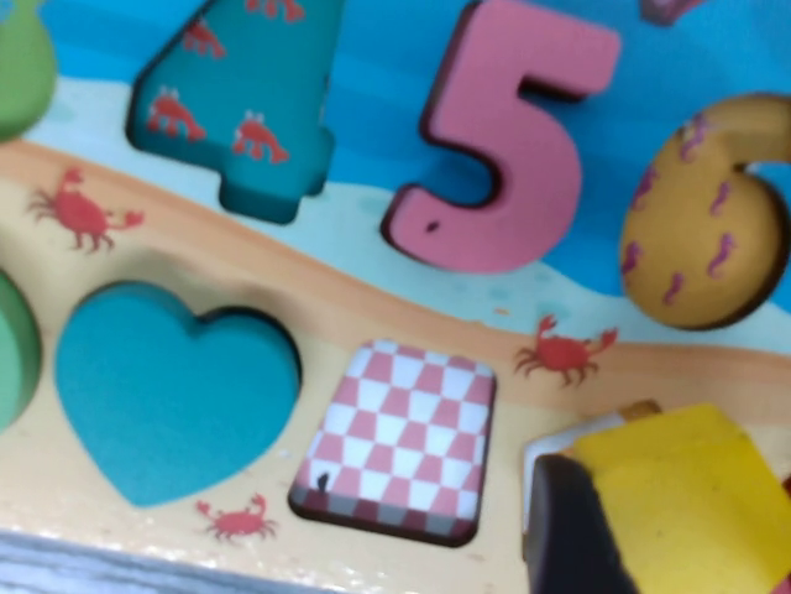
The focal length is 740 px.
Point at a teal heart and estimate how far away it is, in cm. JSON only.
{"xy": [161, 390], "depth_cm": 9.5}
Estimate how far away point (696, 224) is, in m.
0.107
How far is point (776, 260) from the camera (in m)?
0.108
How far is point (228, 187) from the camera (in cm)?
9.8
